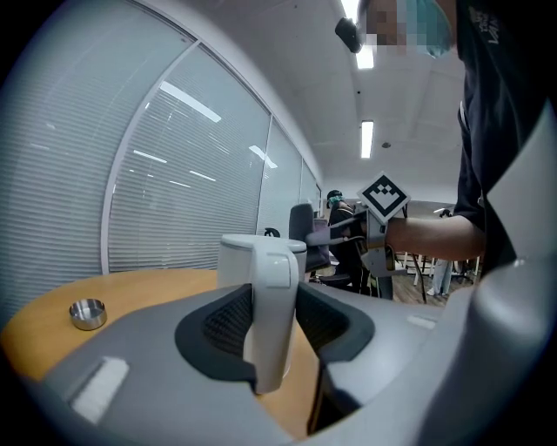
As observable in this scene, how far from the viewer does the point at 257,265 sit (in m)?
0.108

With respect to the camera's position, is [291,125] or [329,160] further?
[329,160]

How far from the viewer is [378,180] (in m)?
0.172

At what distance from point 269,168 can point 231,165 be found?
0.555 meters

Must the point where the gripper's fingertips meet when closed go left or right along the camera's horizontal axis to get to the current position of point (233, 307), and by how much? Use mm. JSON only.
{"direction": "left", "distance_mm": 40}

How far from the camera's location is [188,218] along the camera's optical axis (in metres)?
0.696

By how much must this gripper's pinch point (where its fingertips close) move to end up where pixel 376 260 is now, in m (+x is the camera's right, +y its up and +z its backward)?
(0.145, -0.006, -0.062)

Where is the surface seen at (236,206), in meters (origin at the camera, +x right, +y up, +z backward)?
(-0.335, 0.126, -1.032)

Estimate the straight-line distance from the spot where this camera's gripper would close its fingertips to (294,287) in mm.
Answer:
8

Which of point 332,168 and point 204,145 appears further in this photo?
point 332,168

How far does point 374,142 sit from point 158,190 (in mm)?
4038

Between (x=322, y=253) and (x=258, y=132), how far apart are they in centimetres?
139.2

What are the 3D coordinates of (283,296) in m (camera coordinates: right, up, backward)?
(0.005, -0.063, -0.102)

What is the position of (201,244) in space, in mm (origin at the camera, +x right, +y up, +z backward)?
(-493, -142, -777)

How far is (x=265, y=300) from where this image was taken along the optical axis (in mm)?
101

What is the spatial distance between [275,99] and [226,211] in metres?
1.704

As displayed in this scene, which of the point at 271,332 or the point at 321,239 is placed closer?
the point at 271,332

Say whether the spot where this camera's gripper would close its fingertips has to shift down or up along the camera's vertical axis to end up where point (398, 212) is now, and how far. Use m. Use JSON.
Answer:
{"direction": "up", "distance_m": 0.067}

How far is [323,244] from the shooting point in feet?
0.775

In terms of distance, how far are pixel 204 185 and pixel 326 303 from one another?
35.82 inches

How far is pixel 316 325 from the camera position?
82 millimetres

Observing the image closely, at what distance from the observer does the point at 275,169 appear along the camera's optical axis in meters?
1.530

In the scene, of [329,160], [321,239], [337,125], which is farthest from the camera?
[329,160]

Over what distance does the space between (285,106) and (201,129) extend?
1.712 metres

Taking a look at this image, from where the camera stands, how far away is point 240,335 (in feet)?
0.286

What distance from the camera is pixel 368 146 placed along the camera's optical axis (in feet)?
7.376

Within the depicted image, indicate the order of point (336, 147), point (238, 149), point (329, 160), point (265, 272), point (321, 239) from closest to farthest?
point (265, 272) → point (321, 239) → point (238, 149) → point (336, 147) → point (329, 160)
